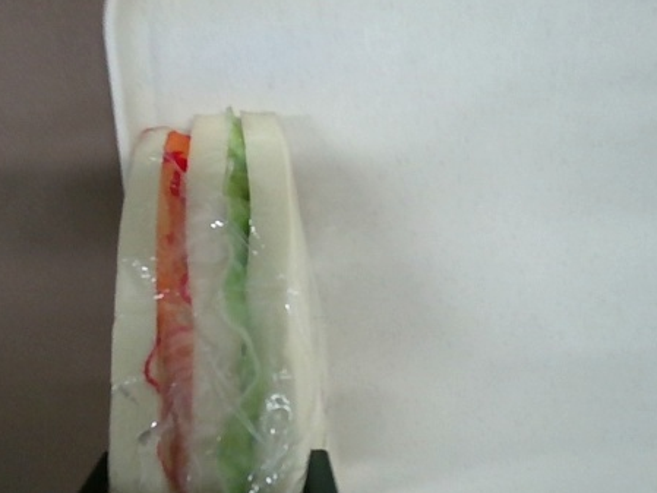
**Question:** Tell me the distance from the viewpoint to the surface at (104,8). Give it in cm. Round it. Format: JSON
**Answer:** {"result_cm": 18}

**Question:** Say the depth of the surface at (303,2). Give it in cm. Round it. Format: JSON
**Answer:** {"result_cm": 18}

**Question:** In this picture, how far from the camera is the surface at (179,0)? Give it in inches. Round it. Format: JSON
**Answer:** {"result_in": 7}

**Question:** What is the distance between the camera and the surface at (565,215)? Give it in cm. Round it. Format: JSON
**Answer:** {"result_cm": 20}

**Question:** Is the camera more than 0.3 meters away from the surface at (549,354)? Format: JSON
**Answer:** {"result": false}

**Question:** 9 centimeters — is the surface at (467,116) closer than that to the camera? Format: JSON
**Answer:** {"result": false}

